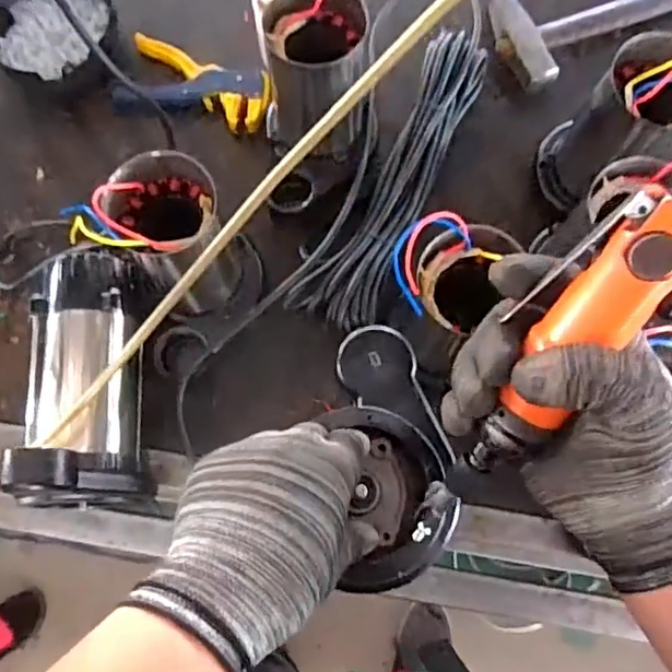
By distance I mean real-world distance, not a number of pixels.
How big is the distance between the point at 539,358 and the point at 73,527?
1.691 ft

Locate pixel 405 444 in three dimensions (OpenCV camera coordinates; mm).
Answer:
(46, 72, 421)

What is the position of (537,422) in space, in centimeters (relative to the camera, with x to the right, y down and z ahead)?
(9.9, 4.3, 31.6)

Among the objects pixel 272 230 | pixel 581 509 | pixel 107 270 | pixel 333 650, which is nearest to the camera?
pixel 581 509

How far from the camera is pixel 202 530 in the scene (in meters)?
0.315

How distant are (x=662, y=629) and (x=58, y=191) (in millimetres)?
705

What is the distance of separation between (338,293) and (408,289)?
0.150m

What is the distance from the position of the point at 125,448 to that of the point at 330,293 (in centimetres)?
24.7

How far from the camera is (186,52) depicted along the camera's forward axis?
767 mm

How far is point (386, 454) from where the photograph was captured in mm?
425

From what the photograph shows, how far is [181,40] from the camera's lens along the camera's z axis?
0.775m

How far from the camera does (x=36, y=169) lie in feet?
2.425

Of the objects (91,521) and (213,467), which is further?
(91,521)

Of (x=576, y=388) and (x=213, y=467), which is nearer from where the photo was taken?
(x=576, y=388)

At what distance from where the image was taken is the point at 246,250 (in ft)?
2.202

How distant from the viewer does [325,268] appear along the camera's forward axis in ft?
2.161

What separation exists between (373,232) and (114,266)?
0.829 feet

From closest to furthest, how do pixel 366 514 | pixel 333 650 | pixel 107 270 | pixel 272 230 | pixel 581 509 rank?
pixel 581 509 → pixel 366 514 → pixel 107 270 → pixel 272 230 → pixel 333 650

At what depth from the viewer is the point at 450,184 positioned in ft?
2.402

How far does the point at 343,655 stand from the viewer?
4.493ft

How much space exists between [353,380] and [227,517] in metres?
0.147

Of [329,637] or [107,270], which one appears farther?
[329,637]

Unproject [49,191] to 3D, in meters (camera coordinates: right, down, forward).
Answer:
(-0.320, -0.159, 0.736)
